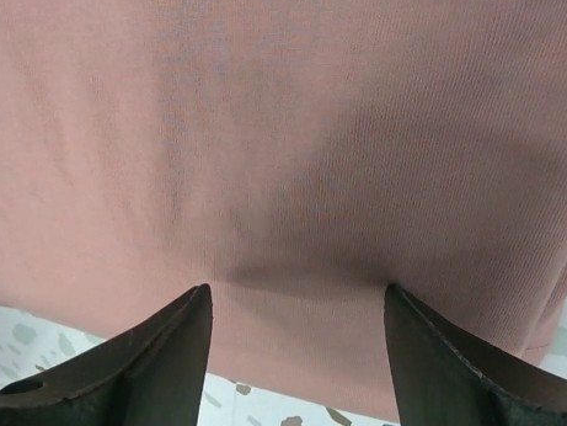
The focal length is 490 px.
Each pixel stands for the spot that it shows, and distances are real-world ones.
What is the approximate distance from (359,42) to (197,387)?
95 millimetres

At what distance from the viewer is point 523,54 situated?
0.104 m

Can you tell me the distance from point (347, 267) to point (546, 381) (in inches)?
3.06

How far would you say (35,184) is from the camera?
177mm

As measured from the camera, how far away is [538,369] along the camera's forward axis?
0.265 feet

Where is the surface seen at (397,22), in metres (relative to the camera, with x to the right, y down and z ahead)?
(0.026, -0.043, 0.109)

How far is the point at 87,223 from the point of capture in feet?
0.585

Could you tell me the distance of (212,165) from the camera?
14.8 centimetres

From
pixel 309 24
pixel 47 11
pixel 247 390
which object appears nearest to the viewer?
pixel 309 24

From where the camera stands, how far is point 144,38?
0.446 feet

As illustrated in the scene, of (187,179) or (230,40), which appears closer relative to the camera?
(230,40)

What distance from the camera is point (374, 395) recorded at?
0.576 ft

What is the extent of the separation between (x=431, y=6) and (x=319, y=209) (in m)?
0.060

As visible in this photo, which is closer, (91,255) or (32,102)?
(32,102)

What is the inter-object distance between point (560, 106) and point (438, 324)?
0.182 ft

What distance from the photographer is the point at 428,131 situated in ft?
0.390

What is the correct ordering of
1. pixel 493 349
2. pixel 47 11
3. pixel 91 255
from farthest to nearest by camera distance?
pixel 91 255, pixel 47 11, pixel 493 349

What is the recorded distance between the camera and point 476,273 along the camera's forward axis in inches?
5.19

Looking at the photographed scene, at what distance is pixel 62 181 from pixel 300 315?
9.6 centimetres

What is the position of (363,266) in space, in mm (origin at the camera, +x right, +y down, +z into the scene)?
(24, 16, 146)

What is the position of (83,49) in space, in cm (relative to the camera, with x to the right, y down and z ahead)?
(-5.8, -4.7, 14.4)

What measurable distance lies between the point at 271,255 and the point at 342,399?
0.228ft

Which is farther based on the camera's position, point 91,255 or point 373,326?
point 91,255
